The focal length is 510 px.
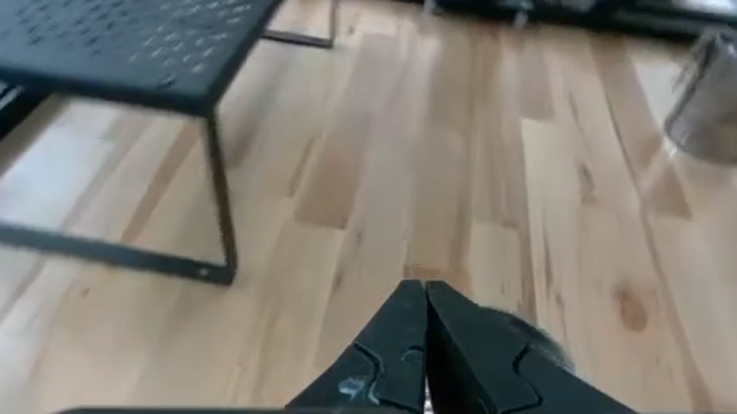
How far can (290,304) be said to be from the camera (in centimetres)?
31.9

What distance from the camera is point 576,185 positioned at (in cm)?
41.8

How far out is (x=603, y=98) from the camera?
1.680 feet

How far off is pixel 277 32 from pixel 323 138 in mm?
177

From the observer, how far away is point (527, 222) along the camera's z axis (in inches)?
15.15

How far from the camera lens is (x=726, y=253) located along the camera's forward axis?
37.7cm

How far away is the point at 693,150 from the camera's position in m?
0.457

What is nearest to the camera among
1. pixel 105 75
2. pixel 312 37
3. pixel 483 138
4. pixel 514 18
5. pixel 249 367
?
pixel 105 75

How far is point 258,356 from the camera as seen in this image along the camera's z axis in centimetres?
29.3

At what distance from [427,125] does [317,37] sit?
17.4cm

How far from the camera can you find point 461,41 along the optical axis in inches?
22.33

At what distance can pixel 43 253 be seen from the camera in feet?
1.089

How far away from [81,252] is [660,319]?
38.2 cm

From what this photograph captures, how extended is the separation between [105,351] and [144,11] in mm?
188

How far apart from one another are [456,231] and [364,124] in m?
0.138

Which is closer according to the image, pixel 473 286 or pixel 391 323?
pixel 391 323

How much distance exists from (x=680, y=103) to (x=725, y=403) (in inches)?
11.51

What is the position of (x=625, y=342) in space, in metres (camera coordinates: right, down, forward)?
(0.163, 0.086, 0.318)

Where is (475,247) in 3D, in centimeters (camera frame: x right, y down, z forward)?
(7.6, 2.9, 36.4)

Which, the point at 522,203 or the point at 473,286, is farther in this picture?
the point at 522,203

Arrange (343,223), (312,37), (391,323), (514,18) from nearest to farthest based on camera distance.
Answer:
(391,323), (343,223), (312,37), (514,18)

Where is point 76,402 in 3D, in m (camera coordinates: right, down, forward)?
(-0.154, 0.103, 0.267)

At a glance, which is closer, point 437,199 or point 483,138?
point 437,199
